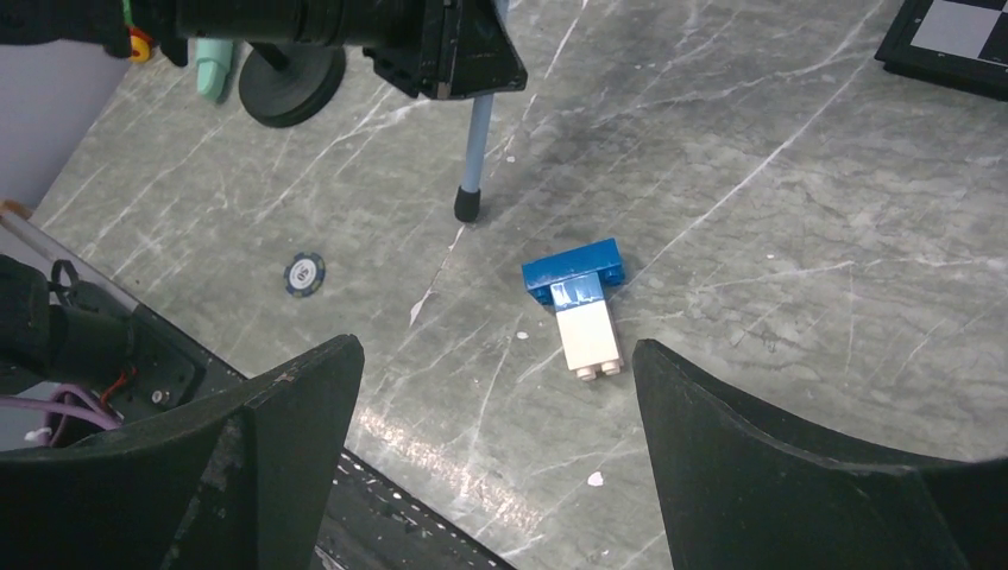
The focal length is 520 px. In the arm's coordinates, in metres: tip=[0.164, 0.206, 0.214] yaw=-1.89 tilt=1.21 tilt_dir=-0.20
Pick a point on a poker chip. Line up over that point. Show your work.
Poker chip: at (306, 270)
Spot straight below the gripper: (607, 405)
Error right in the image: about -0.246 m
Error up in the image: about 0.118 m
Image right, in the arm's axes = (cos(yaw), sin(yaw)) = (cos(-1.89), sin(-1.89)) = (-0.314, -0.949)
Image up, in the arm's axes = (-sin(yaw), cos(yaw)) = (0.949, -0.314)
Move = error right * image right + error up * image up = -0.246 * (-0.314, -0.949) + 0.118 * (0.949, -0.314) = (0.189, 0.196) m
Goal = tip + move = (0.164, 0.206) + (0.189, 0.196) = (0.353, 0.402) m
Length of the move = sqrt(0.189^2 + 0.196^2) = 0.272 m
Lined up before the move (within 0.02 m)? 0.272 >= 0.02, so no
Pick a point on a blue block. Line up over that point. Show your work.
Blue block: at (593, 260)
Spot straight below the gripper: (607, 405)
Error right in the image: about 0.001 m
Error up in the image: about 0.088 m
Image right, in the arm's axes = (cos(yaw), sin(yaw)) = (cos(-1.89), sin(-1.89)) = (-0.314, -0.949)
Image up, in the arm's axes = (-sin(yaw), cos(yaw)) = (0.949, -0.314)
Move = error right * image right + error up * image up = 0.001 * (-0.314, -0.949) + 0.088 * (0.949, -0.314) = (0.083, -0.029) m
Goal = tip + move = (0.164, 0.206) + (0.083, -0.029) = (0.247, 0.177) m
Length of the move = sqrt(0.083^2 + (-0.029)^2) = 0.088 m
Lined up before the move (within 0.02 m)? 0.088 >= 0.02, so no
